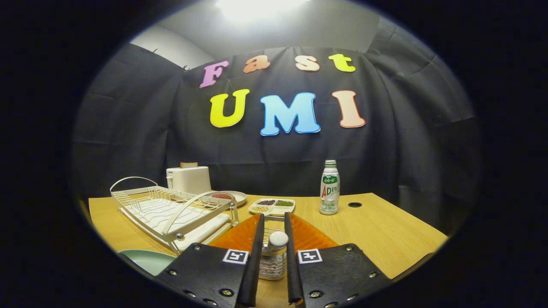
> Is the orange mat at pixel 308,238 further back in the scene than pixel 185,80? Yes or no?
no
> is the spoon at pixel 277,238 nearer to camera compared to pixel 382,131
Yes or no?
yes
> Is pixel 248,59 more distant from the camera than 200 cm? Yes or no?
no
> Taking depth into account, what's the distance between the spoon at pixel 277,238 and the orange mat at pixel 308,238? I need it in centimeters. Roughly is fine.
roughly 2 cm
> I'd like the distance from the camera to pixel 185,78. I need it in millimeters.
roughly 900 mm
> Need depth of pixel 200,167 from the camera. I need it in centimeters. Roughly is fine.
roughly 62 cm
